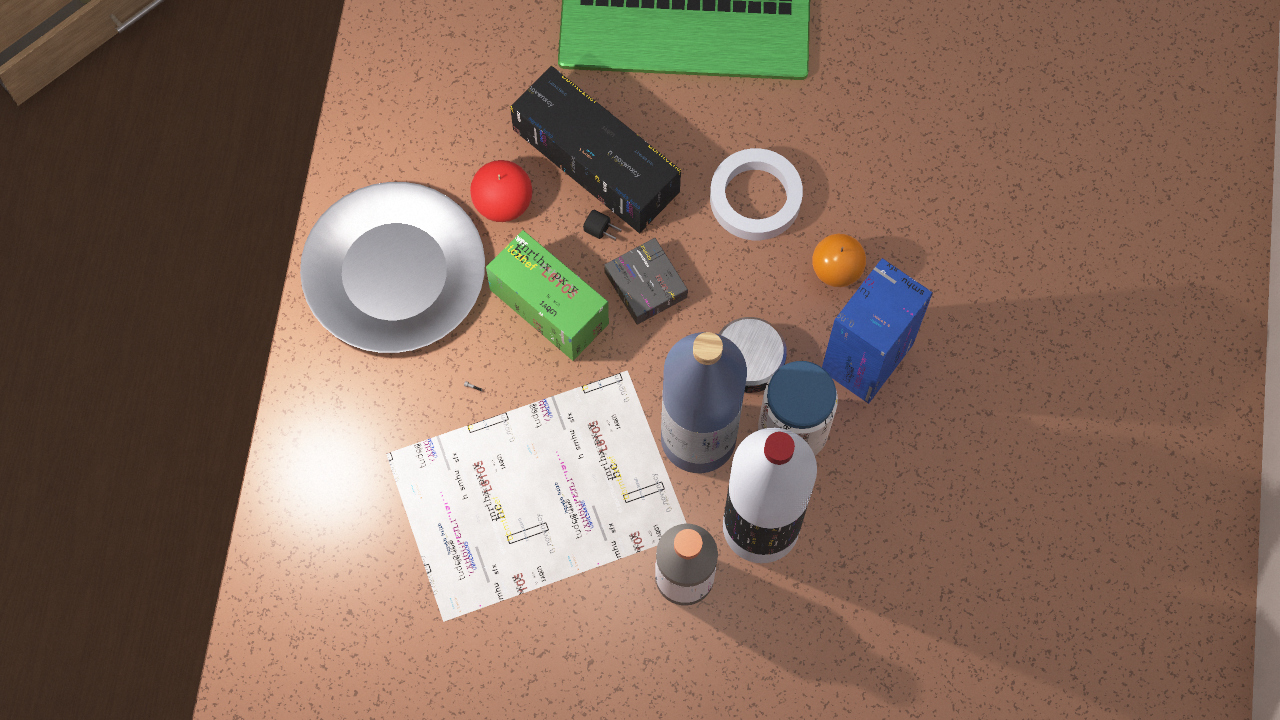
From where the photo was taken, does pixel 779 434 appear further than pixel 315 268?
No

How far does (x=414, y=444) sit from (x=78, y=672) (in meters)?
1.037

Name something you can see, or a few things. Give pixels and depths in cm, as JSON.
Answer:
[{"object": "jar", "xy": [800, 402], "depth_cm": 224.6}, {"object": "plate", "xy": [392, 267], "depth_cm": 244.1}]

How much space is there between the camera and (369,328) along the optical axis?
7.901 feet

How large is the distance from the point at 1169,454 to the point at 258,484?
3.453 feet

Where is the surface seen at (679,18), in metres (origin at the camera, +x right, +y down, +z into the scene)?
(0.049, -0.424, 2.545)

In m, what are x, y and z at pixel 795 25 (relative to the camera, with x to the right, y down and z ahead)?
(0.193, -0.415, 2.542)

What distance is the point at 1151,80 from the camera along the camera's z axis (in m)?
2.532

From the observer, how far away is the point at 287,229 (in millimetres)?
3375

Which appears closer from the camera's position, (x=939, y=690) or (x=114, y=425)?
(x=939, y=690)

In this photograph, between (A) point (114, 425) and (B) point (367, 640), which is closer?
(B) point (367, 640)

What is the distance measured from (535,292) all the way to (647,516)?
0.943 feet

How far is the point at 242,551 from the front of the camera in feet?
7.639

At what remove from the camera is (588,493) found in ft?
7.718

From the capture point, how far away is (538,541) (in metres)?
2.333

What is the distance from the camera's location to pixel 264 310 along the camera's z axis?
332.8 cm

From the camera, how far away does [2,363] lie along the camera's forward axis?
329.5 centimetres

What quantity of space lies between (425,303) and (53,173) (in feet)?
4.076
